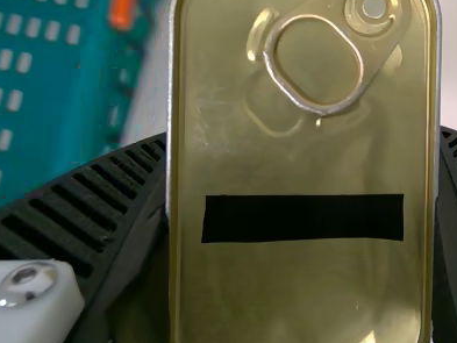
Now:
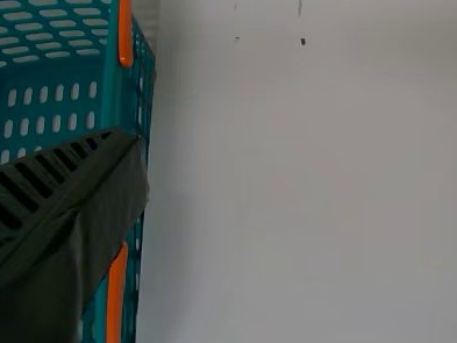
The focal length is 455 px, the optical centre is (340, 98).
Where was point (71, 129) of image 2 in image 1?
[50, 40]
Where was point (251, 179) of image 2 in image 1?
hidden
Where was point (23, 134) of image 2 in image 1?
out of view
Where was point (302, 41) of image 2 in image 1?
hidden
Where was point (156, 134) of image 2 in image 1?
[139, 96]
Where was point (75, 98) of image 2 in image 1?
[59, 2]
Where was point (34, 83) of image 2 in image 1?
out of view
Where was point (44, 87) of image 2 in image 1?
out of view
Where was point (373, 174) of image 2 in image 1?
hidden
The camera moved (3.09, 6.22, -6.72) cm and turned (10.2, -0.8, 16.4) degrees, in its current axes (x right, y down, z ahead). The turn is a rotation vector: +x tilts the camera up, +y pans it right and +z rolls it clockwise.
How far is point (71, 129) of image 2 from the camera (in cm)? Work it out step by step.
In image 1: (50, 40)
Lens distortion: too large to triangulate
Estimated depth ≈ 47.2 cm
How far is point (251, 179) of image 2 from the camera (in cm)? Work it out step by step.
In image 1: hidden, so can't triangulate
Estimated depth ≈ 36.3 cm
